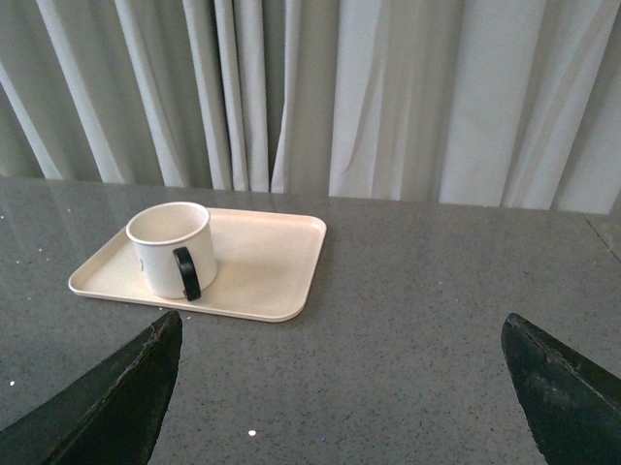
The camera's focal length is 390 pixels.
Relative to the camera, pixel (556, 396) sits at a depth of 0.08 m.
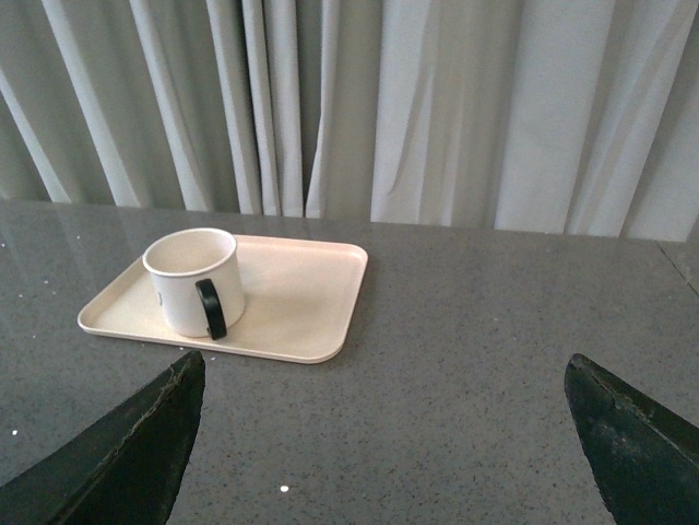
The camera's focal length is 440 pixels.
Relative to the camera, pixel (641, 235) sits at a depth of 0.63 m.
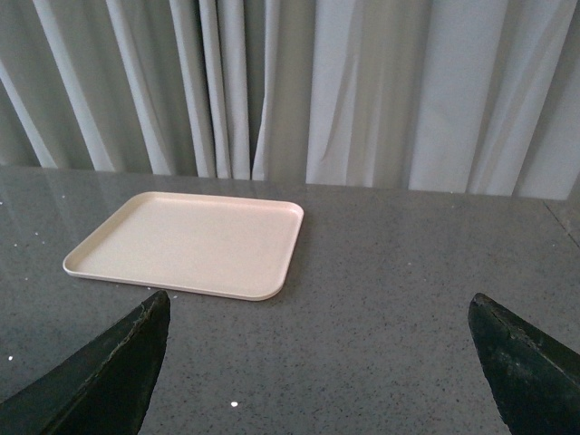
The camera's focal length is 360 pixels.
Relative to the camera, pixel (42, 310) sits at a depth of 0.43 m.
